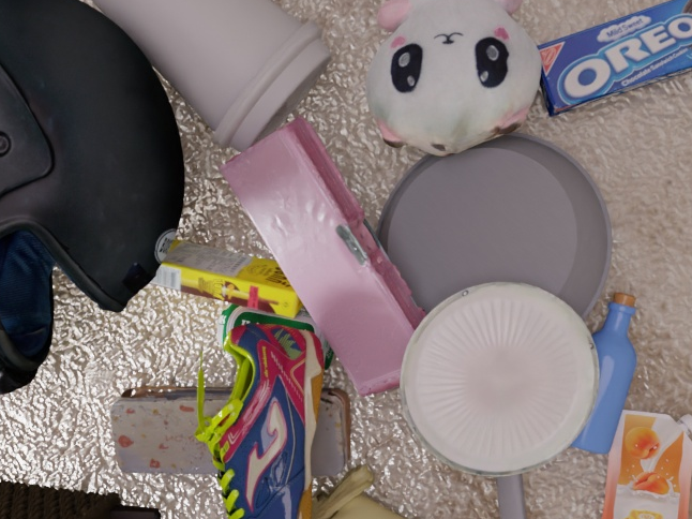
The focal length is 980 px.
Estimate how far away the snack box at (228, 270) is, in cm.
87.7
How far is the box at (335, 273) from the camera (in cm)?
80.3
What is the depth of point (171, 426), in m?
0.861
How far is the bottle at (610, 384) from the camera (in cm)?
81.1
